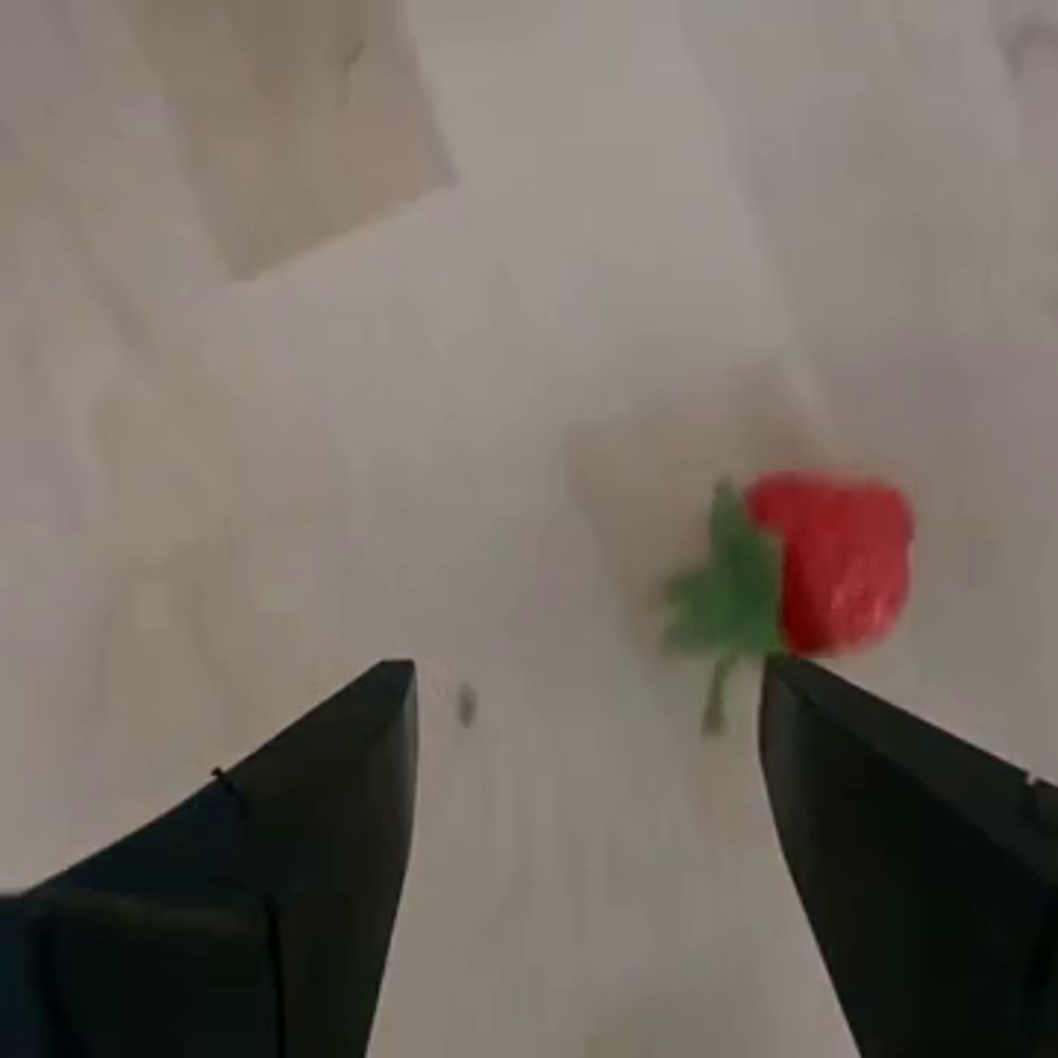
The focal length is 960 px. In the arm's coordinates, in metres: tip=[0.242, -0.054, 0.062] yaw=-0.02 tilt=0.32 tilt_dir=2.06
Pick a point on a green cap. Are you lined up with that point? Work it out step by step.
Green cap: at (736, 589)
Spot straight below the gripper: (611, 604)
Offset right in the picture ~ 0.023 m
Offset up in the picture ~ 0.003 m
Picture right, in the arm's axes = (cos(yaw), sin(yaw)) = (cos(-0.02), sin(-0.02)) = (1.000, -0.020)
Picture up, in the arm's axes = (-sin(yaw), cos(yaw)) = (0.020, 1.000)
Move = offset right * picture right + offset up * picture up = 0.023 * (1.000, -0.020) + 0.003 * (0.020, 1.000) = (0.023, 0.003) m
Goal = tip + move = (0.242, -0.054) + (0.023, 0.003) = (0.265, -0.051) m
Length of the move = sqrt(0.023**2 + 0.003**2) = 0.023 m
Lined up (within 0.02 m)? 0.023 >= 0.02, so no
